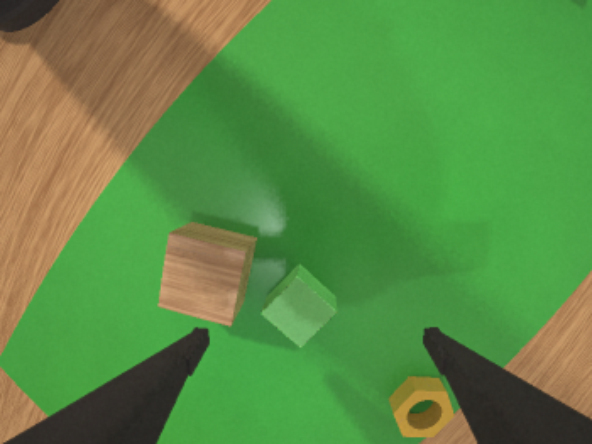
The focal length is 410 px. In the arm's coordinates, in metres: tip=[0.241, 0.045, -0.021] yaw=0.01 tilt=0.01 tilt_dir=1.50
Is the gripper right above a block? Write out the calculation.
Block: pixel (300, 305)
Going straight down, the gripper lands at: (316, 305)
Gap right in the image ≈ -0.007 m
Gap up in the image ≈ -0.001 m
Image right, in the arm's axes = (cos(yaw), sin(yaw)) = (cos(0.01), sin(0.01)) = (1.000, 0.010)
Image up, in the arm's axes = (-sin(yaw), cos(yaw)) = (-0.010, 1.000)
Move = gap right · image right + gap up · image up = -0.007 · (1.000, 0.010) + (-0.001) · (-0.010, 1.000) = (-0.007, -0.001) m
New position = tip + move = (0.241, 0.045) + (-0.007, -0.001) = (0.234, 0.044) m
Length of the move = √((-0.007)² + (-0.001)²) = 0.007 m
Lined up (within 0.02 m)? 0.007 < 0.02, so yes
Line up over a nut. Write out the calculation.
Nut: pixel (427, 417)
Going straight down, the gripper lands at: (316, 305)
Gap right in the image ≈ 0.066 m
Gap up in the image ≈ -0.081 m
Image right, in the arm's axes = (cos(yaw), sin(yaw)) = (cos(0.01), sin(0.01)) = (1.000, 0.010)
Image up, in the arm's axes = (-sin(yaw), cos(yaw)) = (-0.010, 1.000)
Move = gap right · image right + gap up · image up = 0.066 · (1.000, 0.010) + (-0.081) · (-0.010, 1.000) = (0.067, -0.080) m
New position = tip + move = (0.241, 0.045) + (0.067, -0.080) = (0.308, -0.035) m
Length of the move = √(0.067² + (-0.080)²) = 0.104 m
Lined up already (within 0.02 m)? 0.104 ≥ 0.02, so no
